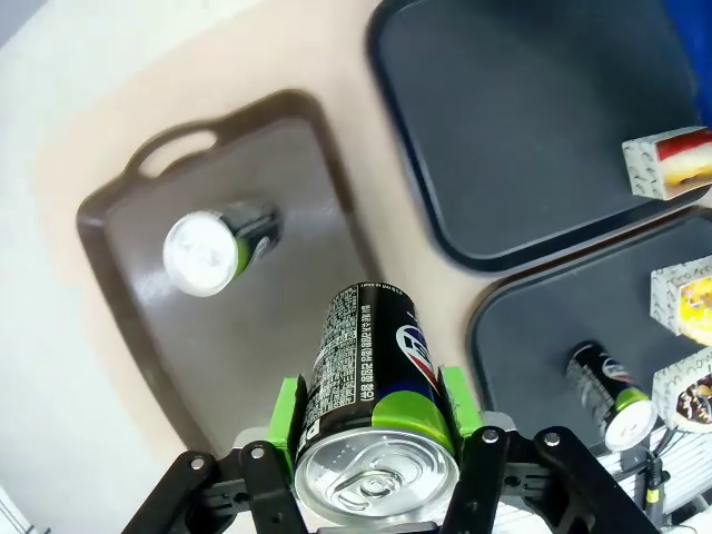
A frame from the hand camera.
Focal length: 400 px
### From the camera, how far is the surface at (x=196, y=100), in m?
The depth is 0.336 metres.

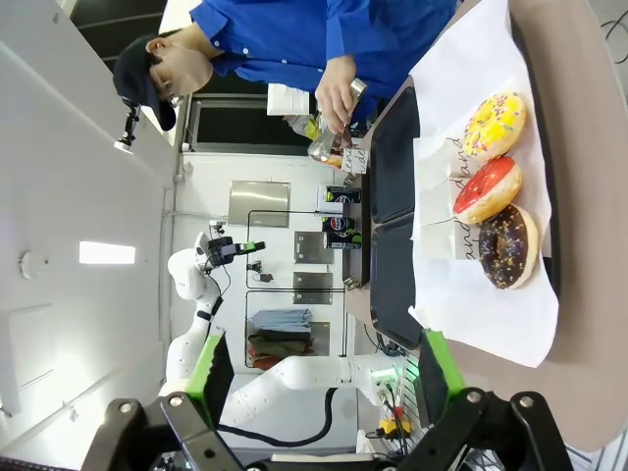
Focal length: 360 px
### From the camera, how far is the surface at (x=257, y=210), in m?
The depth is 4.209 metres.

